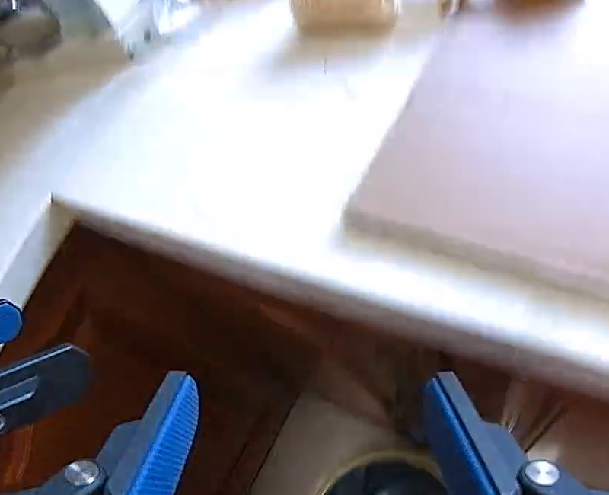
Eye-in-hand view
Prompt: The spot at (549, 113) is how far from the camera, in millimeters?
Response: 235 millimeters

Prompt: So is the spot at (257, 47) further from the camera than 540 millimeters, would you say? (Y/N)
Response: N

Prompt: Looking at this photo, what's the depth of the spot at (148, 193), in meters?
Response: 0.331 meters

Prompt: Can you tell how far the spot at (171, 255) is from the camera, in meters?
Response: 0.325 meters

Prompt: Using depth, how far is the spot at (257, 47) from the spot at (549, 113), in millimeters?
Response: 260 millimeters

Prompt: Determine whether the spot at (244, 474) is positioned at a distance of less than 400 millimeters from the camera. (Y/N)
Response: N

